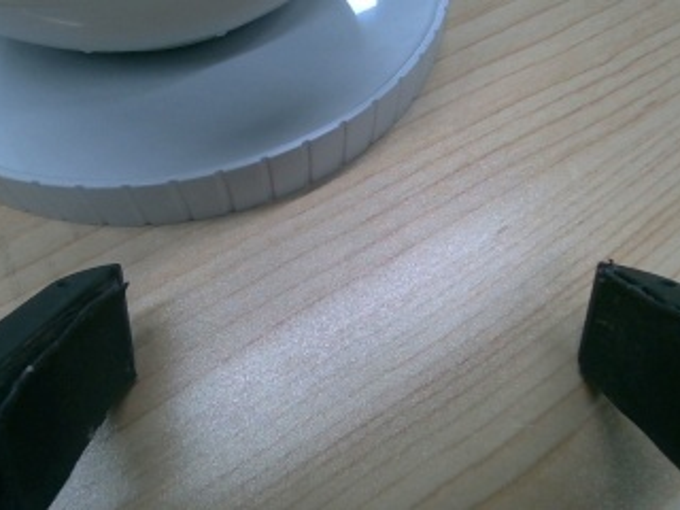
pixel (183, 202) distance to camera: 106 mm.
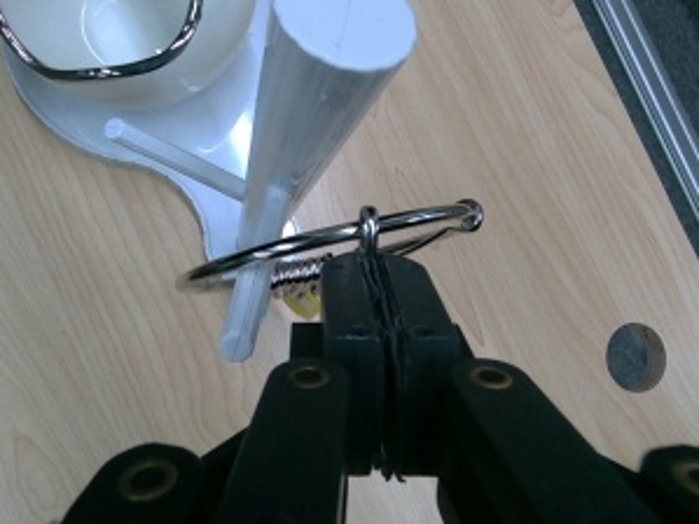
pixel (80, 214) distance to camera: 294 mm.
